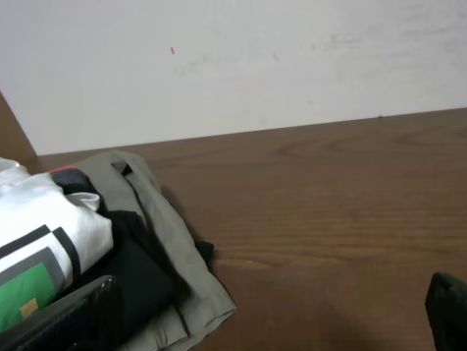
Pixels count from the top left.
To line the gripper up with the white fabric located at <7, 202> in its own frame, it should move 18.3 centimeters left and 4.1 centimeters down.
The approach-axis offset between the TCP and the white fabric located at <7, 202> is 12.1 centimeters.
